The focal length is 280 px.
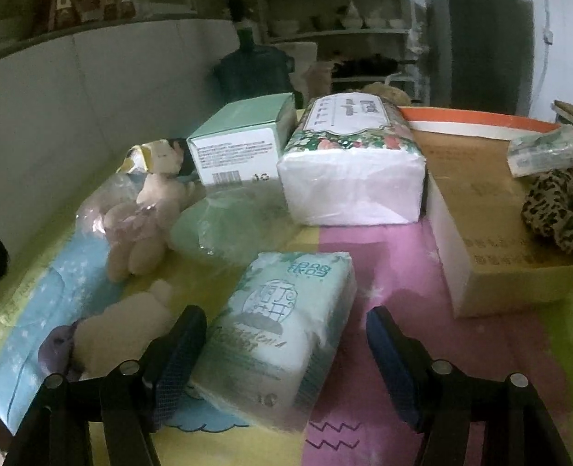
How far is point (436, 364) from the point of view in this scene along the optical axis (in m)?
0.07

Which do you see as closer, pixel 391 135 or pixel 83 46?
pixel 391 135

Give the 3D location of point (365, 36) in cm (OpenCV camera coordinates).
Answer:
(55.1, -138.4, 159.8)

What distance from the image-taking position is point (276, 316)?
10.1 centimetres

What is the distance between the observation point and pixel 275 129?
0.16 meters

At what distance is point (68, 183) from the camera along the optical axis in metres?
0.34

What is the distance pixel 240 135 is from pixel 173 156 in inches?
3.04

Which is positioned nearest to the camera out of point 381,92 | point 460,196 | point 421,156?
point 421,156

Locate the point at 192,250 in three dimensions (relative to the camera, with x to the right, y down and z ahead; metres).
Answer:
(-0.052, 0.010, 0.151)

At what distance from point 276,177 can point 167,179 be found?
92mm

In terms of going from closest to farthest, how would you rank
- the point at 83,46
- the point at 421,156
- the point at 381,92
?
1. the point at 421,156
2. the point at 83,46
3. the point at 381,92

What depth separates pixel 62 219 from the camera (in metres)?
0.28

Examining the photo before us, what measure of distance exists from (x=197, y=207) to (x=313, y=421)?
0.12m

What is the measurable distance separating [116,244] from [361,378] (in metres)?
0.17

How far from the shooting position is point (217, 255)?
148 mm

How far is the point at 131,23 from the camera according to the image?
1.395ft

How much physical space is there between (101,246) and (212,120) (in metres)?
0.14

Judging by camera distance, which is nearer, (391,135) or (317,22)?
(391,135)

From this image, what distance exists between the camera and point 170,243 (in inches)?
6.51

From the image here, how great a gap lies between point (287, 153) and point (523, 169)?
0.641 feet

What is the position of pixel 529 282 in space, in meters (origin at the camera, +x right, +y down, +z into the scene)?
(0.104, 0.021, 0.088)

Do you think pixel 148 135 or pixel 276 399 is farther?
pixel 148 135

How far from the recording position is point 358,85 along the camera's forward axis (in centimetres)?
164.9
